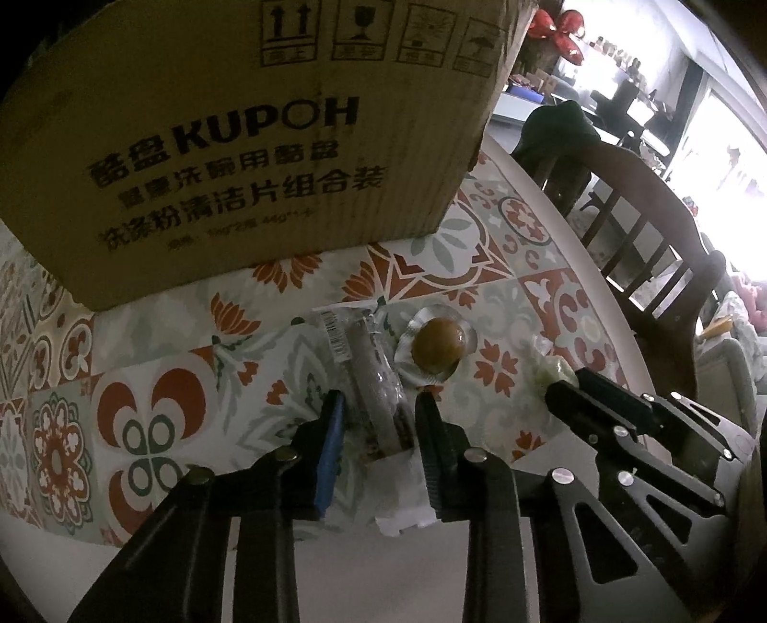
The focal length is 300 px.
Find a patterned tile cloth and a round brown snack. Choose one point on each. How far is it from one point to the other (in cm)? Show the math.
Patterned tile cloth: pixel (209, 373), depth ≈ 12.4 cm
Round brown snack: pixel (440, 340), depth ≈ 13.1 cm
Gap across the image ≈ 11.1 cm
Depth gap = 13.1 − 12.4 = 0.7 cm
Total distance = √(gap across the image² + depth gap²) = √(11.1² + 0.7²) = 11.1 cm
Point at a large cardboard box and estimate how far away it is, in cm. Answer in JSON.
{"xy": [180, 141], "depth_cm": 6.7}
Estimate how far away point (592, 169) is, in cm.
26.6
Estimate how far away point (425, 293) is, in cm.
15.9
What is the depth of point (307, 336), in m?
0.14
